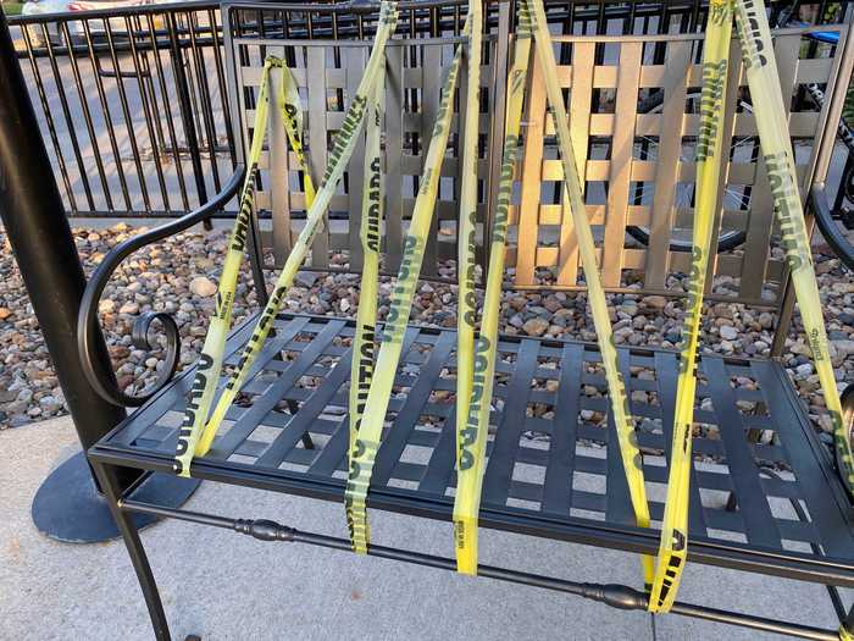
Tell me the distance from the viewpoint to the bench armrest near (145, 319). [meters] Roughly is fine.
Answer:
1.53 meters
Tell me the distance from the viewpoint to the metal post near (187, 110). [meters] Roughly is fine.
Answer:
3.11 meters
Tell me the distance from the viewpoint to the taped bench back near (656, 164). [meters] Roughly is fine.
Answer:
1.62 meters
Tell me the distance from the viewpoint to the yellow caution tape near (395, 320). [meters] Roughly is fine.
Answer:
1.43 meters
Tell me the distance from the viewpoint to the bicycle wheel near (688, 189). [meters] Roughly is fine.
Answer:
2.93 meters
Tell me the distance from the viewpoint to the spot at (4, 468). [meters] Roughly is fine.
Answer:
2.04 meters
